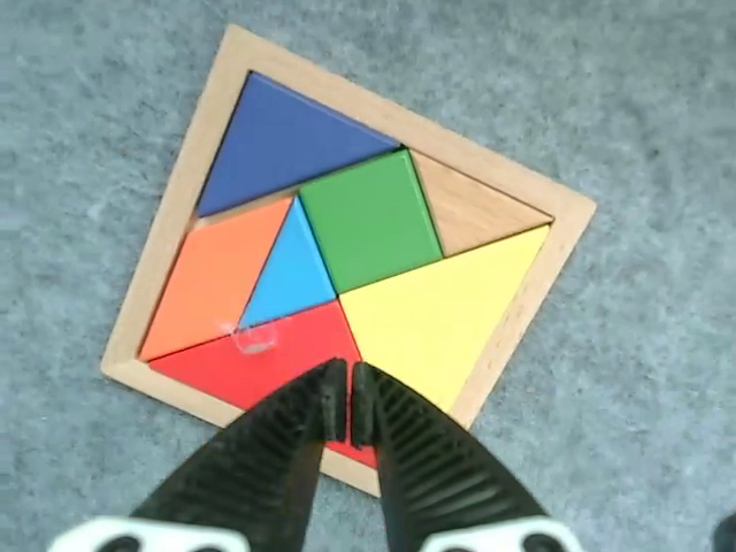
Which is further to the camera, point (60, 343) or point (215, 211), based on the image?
point (60, 343)

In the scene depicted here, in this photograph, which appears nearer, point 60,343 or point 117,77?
point 117,77

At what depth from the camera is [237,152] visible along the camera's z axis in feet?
0.511

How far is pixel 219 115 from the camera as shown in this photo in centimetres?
15.4

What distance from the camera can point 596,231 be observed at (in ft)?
0.535

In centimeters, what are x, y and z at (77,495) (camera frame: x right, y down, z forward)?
(-11.3, 8.1, 19.3)

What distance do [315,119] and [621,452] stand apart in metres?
0.150

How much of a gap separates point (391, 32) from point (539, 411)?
0.130m

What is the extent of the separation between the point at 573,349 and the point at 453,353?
0.134 feet

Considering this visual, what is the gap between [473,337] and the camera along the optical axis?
163 mm

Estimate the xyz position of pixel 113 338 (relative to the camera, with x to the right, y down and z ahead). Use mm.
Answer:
(-88, 20, 171)

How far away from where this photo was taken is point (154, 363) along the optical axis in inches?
6.75

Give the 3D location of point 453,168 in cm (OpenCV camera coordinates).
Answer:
(2.1, -3.2, 15.4)

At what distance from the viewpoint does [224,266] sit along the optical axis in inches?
6.42

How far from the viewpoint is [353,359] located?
16.7 centimetres

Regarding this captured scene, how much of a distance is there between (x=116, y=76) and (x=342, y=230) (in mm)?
85

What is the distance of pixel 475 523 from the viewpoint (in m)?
0.079

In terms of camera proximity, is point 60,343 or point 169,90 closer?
point 169,90

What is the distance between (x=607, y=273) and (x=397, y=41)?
0.318ft

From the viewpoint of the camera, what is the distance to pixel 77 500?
19.4cm

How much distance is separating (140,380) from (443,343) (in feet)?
0.331
